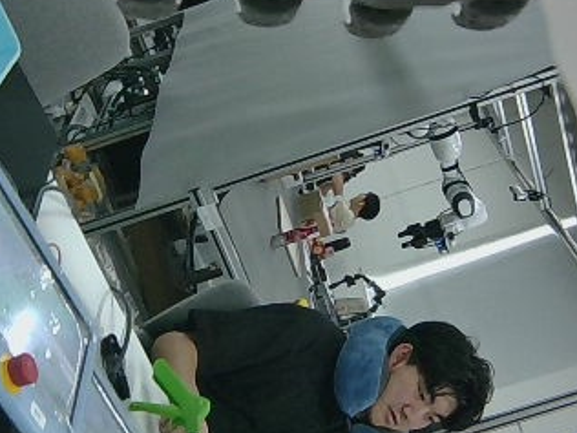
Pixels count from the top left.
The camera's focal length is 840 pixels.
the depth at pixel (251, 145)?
8.3ft
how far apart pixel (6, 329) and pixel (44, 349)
0.2ft
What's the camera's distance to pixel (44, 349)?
2.7ft
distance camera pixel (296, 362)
5.9ft
